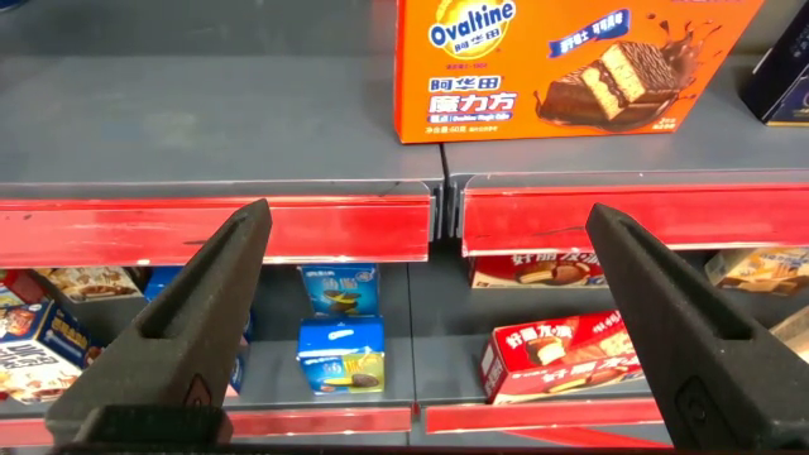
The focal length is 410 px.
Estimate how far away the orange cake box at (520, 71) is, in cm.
22.4
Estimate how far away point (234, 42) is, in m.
0.324
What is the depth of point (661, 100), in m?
0.235
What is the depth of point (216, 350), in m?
0.087
